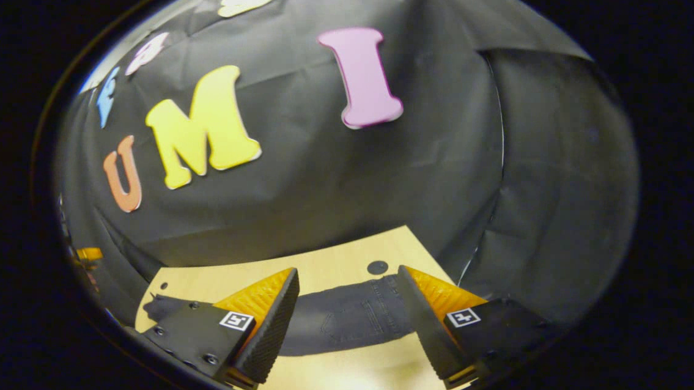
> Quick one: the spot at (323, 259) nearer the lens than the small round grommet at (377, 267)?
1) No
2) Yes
1)
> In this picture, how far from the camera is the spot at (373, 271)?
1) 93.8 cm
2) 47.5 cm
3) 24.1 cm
2)
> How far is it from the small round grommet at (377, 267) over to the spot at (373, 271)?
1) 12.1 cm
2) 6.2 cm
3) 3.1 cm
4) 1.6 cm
4)
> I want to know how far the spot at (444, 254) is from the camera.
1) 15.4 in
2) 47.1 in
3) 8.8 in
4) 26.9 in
4)
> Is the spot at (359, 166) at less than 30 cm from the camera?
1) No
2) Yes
1)
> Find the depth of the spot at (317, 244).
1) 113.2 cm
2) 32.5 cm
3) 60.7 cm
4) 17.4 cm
3)
